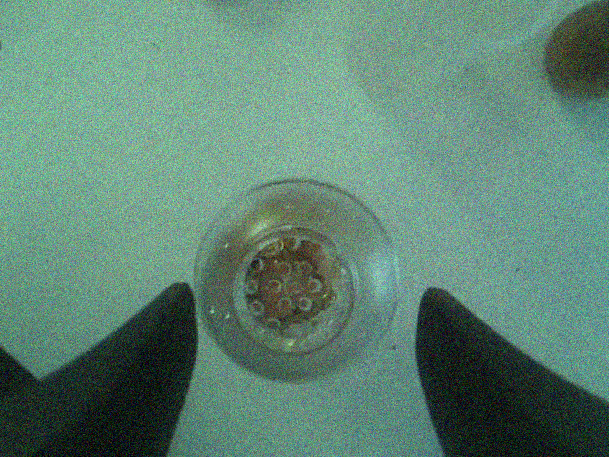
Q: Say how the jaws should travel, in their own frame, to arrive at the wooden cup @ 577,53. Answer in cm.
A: right by 20.9, up by 5.8 and forward by 27.3
